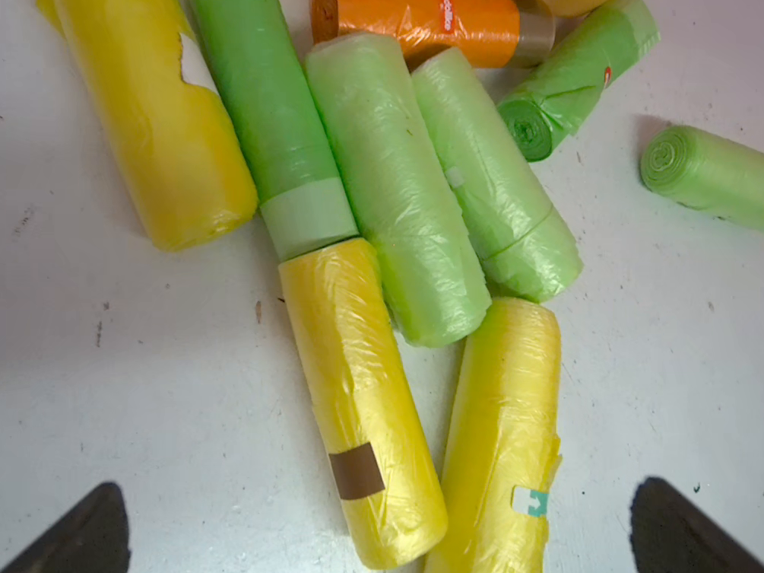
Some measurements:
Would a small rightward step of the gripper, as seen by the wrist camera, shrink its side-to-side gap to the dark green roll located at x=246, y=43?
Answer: no
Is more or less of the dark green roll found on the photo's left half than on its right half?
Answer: more
